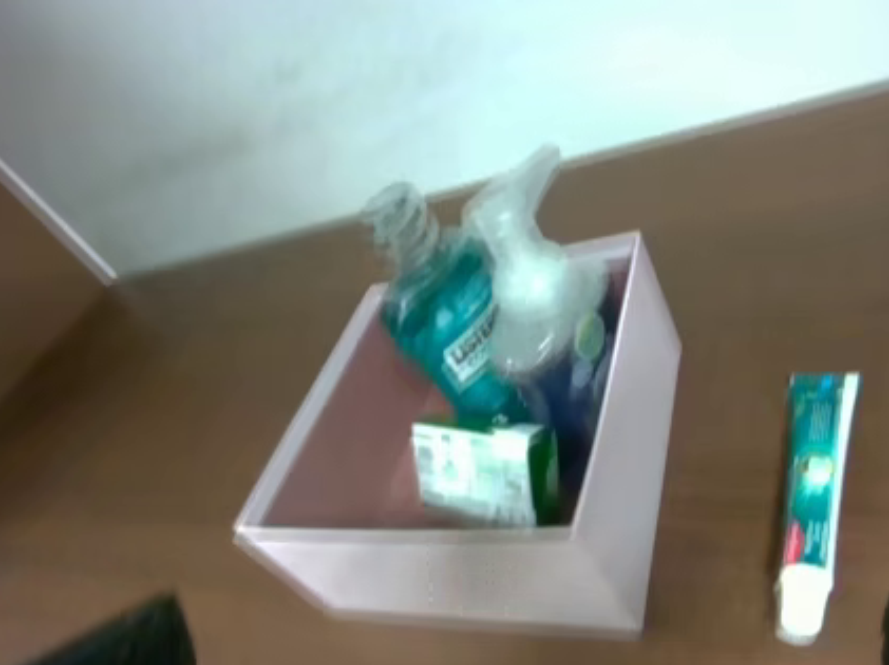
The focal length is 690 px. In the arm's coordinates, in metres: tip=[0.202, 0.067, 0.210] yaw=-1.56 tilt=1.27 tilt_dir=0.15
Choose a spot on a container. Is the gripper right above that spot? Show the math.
Container: at (395, 566)
Spot straight below the gripper: below the image
Error right in the image: about -0.138 m
Error up in the image: about 0.133 m
Image right, in the arm's axes = (cos(yaw), sin(yaw)) = (cos(-1.56), sin(-1.56)) = (0.011, -1.000)
Image up, in the arm's axes = (-sin(yaw), cos(yaw)) = (1.000, 0.011)
Move = error right * image right + error up * image up = -0.138 * (0.011, -1.000) + 0.133 * (1.000, 0.011) = (0.131, 0.139) m
Goal = tip + move = (0.202, 0.067) + (0.131, 0.139) = (0.333, 0.206) m
Distance to move = sqrt(0.131^2 + 0.139^2) = 0.191 m
Lined up (within 0.02 m)? 0.191 >= 0.02, so no
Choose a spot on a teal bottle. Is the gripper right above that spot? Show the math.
Teal bottle: at (438, 309)
Spot straight below the gripper: below the image
Error right in the image: about -0.094 m
Error up in the image: about 0.243 m
Image right, in the arm's axes = (cos(yaw), sin(yaw)) = (cos(-1.56), sin(-1.56)) = (0.011, -1.000)
Image up, in the arm's axes = (-sin(yaw), cos(yaw)) = (1.000, 0.011)
Move = error right * image right + error up * image up = -0.094 * (0.011, -1.000) + 0.243 * (1.000, 0.011) = (0.242, 0.097) m
Goal = tip + move = (0.202, 0.067) + (0.242, 0.097) = (0.444, 0.164) m
Distance to move = sqrt(0.242^2 + 0.097^2) = 0.261 m
Lined up (within 0.02 m)? 0.261 >= 0.02, so no
